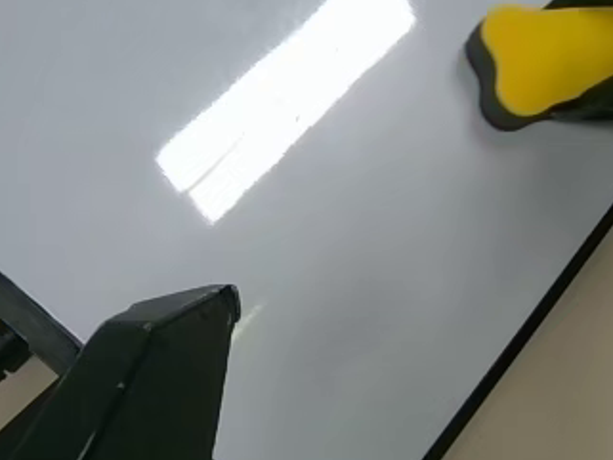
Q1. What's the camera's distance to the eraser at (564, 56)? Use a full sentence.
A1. The distance between the lens and the eraser at (564, 56) is 0.225 meters.

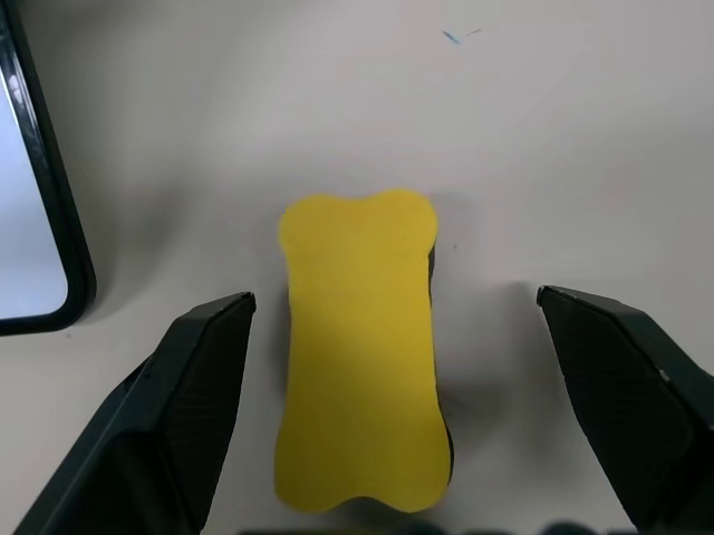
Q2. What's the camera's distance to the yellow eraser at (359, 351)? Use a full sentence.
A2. The distance between the lens and the yellow eraser at (359, 351) is 0.089 meters.

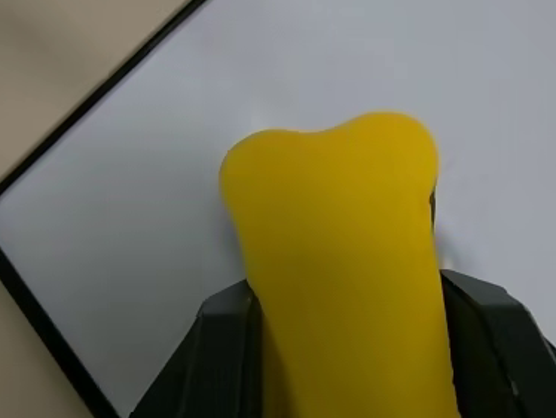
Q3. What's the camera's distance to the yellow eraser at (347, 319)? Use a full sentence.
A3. The distance between the lens and the yellow eraser at (347, 319) is 0.085 meters.

